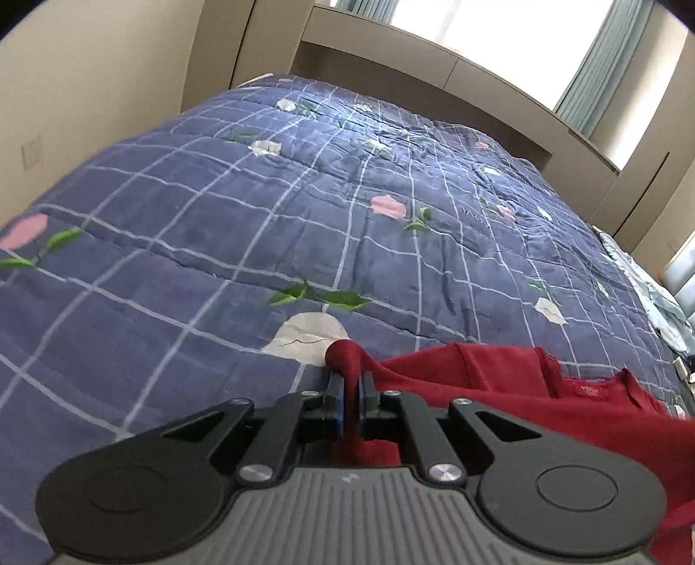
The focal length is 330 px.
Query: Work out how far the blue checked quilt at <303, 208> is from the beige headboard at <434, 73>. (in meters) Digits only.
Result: 1.388
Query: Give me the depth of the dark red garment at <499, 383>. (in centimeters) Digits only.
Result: 20.4
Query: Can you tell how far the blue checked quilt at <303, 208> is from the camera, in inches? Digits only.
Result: 11.0
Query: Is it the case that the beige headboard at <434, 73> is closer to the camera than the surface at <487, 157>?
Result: no
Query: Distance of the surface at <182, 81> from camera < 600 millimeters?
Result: no
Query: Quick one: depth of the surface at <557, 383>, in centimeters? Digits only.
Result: 22.9
